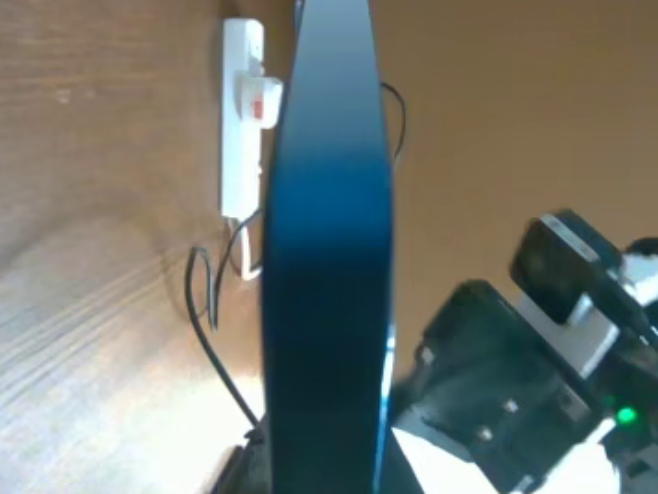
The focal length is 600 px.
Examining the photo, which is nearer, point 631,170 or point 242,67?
point 242,67

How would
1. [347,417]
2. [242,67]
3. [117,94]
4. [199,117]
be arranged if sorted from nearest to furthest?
[347,417] < [117,94] < [199,117] < [242,67]

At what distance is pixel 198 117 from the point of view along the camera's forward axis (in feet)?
1.831

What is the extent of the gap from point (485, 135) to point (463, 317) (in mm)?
677

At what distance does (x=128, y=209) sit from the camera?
1.490 feet

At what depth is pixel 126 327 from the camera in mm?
472

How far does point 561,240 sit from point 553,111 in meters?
0.699

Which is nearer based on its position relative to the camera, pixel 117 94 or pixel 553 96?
pixel 117 94

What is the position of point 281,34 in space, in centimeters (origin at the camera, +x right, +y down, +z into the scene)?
(-6.3, -28.2, 78.3)

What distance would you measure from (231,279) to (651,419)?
483 mm

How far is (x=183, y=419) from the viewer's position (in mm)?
610

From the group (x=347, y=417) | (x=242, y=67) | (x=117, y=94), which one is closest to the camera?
(x=347, y=417)

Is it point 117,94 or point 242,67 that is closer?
point 117,94

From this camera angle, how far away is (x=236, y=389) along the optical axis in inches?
29.58

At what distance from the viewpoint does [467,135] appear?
938mm

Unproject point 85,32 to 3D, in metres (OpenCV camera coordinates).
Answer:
(-0.155, -0.137, 0.378)

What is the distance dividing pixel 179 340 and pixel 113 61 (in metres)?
0.272

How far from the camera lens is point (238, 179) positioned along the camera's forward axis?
64.0 cm

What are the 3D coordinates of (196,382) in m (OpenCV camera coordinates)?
(-0.138, 0.141, 0.632)

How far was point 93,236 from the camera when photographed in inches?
16.30

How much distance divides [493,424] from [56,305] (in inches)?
10.72

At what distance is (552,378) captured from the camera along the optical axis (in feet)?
0.924

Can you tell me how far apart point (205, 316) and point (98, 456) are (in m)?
0.202
